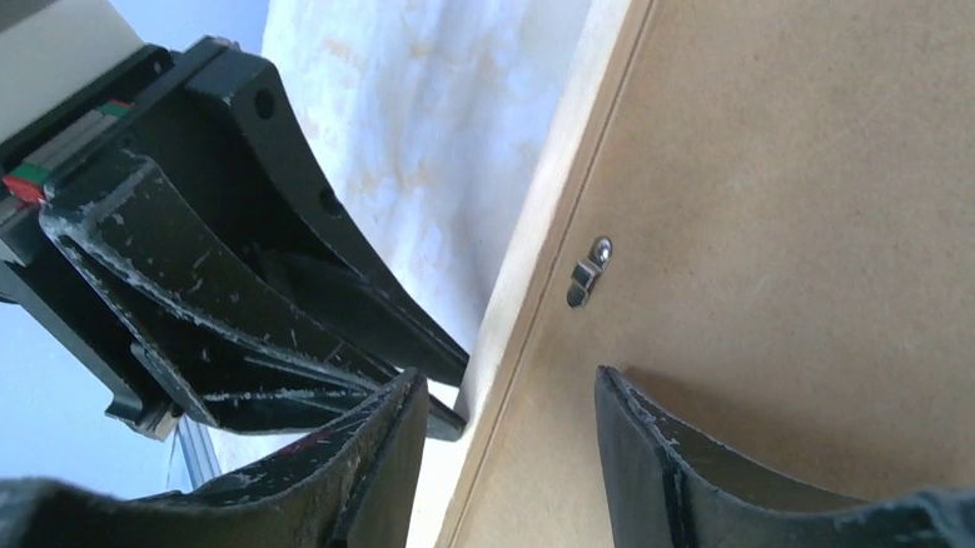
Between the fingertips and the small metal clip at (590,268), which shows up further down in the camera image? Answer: In the camera image, the fingertips appear further down.
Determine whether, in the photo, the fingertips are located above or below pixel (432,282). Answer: The fingertips appear below pixel (432,282) in the photo.
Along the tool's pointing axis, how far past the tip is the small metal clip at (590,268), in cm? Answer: 2.9 cm in the pointing direction.
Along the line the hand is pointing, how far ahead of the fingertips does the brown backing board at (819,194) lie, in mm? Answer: Looks like 11 mm.
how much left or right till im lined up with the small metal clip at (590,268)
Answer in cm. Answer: Just about 2.3 cm to the right.
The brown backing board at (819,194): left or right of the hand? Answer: Looks like right.
